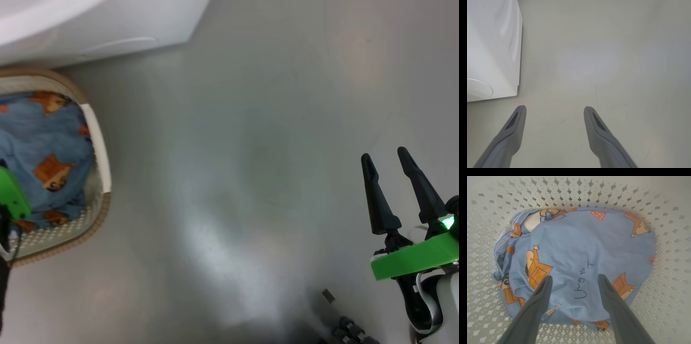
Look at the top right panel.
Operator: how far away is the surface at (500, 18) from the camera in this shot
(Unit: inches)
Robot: Relative to the camera, the surface at (500, 18) sits at a depth of 12.8 in.
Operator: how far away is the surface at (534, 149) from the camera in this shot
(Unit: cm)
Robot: The surface at (534, 149) appears at a camera distance of 33.4 cm.
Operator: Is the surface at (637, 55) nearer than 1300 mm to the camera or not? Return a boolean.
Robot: true
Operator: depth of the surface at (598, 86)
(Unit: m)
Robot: The z-distance from the camera to the surface at (598, 86) is 0.447 m.
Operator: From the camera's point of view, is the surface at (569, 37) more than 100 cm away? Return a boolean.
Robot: false
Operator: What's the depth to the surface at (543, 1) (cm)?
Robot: The distance between the lens and the surface at (543, 1) is 76.7 cm.
